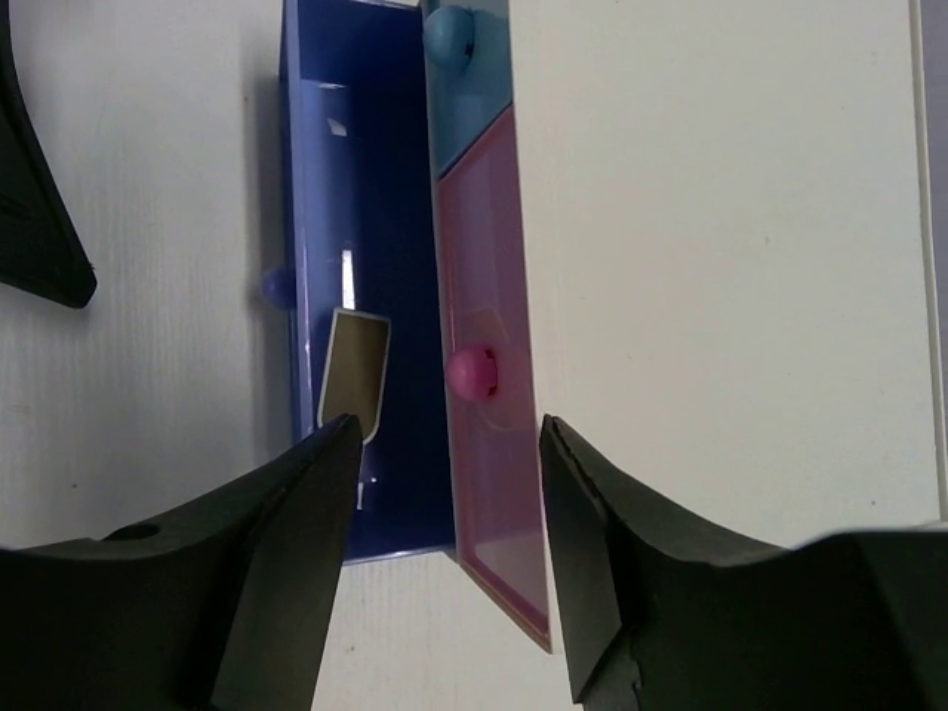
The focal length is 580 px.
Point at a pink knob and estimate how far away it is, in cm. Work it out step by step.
Position in the image: (471, 366)
Edges: (471, 347), (471, 400)
Size in pixels = 400 - 347 = 53 px
True size ~ 1.7 cm
Depth = focal length * true size / size in pixels = 580 * 1.7 / 53 = 18.6 cm
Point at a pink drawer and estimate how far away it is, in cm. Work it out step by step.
Position in the image: (492, 418)
Edges: (473, 145), (506, 608)
Size in pixels = sqrt((506 - 473)**2 + (608 - 145)**2) = 464 px
True size ~ 14.8 cm
Depth = focal length * true size / size in pixels = 580 * 14.8 / 464 = 18.5 cm
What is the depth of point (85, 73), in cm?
25.7
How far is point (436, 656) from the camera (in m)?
0.311
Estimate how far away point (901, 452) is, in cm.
20.6
